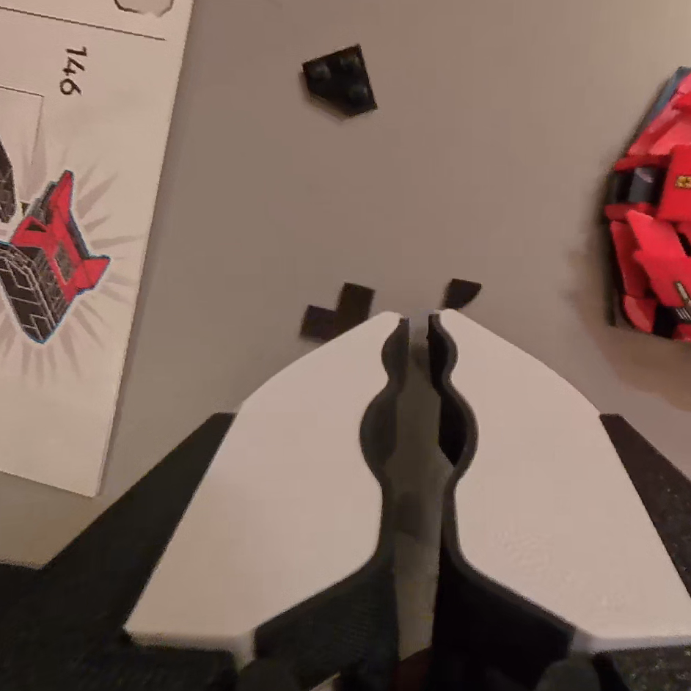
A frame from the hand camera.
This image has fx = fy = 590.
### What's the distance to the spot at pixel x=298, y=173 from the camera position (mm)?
Its depth is about 160 mm.

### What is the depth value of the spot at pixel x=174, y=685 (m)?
0.061 m from the camera.

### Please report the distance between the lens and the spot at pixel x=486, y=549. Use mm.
Roughly 71 mm from the viewpoint.

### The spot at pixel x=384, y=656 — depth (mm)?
152 mm or so.

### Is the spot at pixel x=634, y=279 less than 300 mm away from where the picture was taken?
yes

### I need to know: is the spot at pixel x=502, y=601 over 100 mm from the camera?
no

